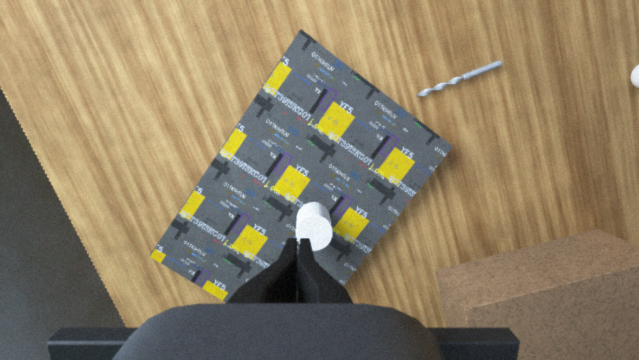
[request] distance from camera to the box near [553, 297]? In mm, please. No need to be exact. Reply in plain English.
[reply] Around 285 mm.
[request] How far does the camera sit from the cylinder near [315, 225]? In mm, please. No need to be exact. Reply in plain English.
[reply] About 282 mm.
[request] camera to the book near [299, 163] distance pls
In mm, please. No need to be exact. Reply in plain English.
[reply] I'd estimate 309 mm.
